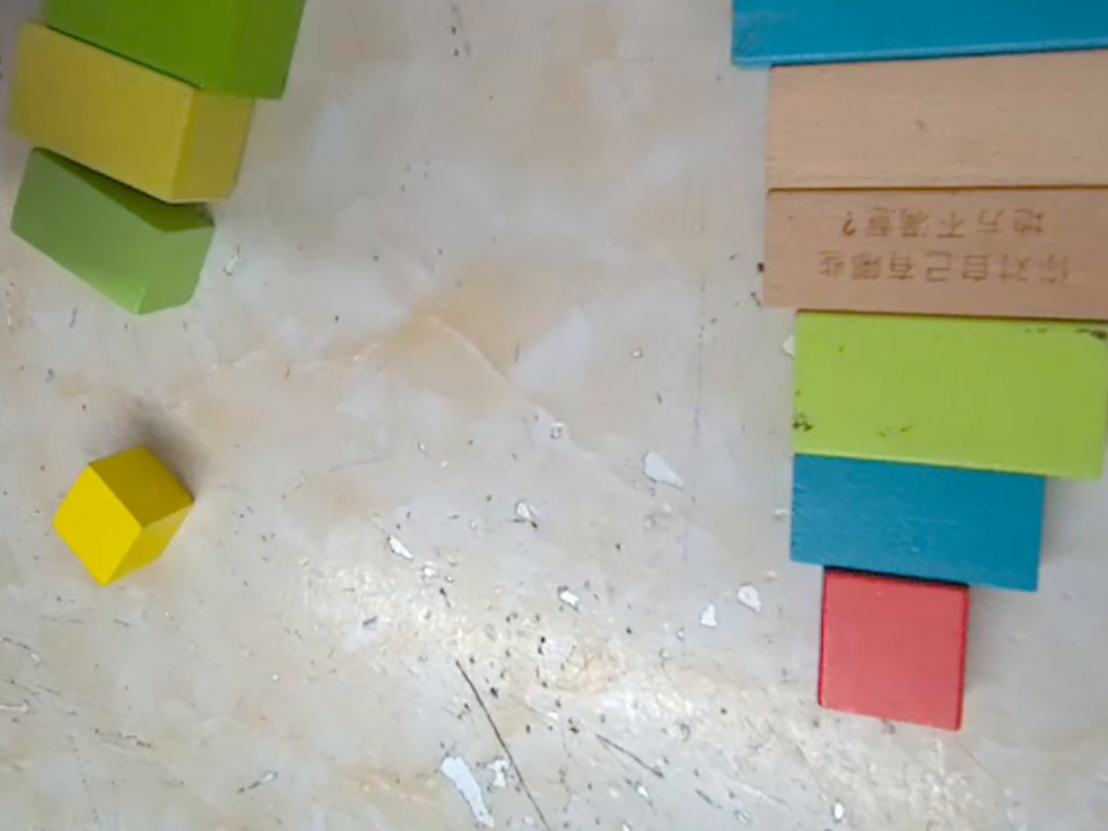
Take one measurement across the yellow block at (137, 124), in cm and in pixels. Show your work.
Actual span ≈ 6.6 cm
Edges: (13, 79), (240, 163)
Span in the image = √((240 − 13)² + (163 − 79)²) = 242 px
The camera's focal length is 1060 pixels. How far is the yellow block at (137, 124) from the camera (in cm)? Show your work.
Distance = focal length × actual span / span in the image = 1060 × 6.6 / 242 = 28.9 cm
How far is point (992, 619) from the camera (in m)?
0.240
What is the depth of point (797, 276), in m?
0.233
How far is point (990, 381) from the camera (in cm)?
22.0
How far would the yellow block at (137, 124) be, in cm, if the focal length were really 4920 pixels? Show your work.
Distance = focal length × actual span / span in the image = 4920 × 6.6 / 242 = 134.2 cm
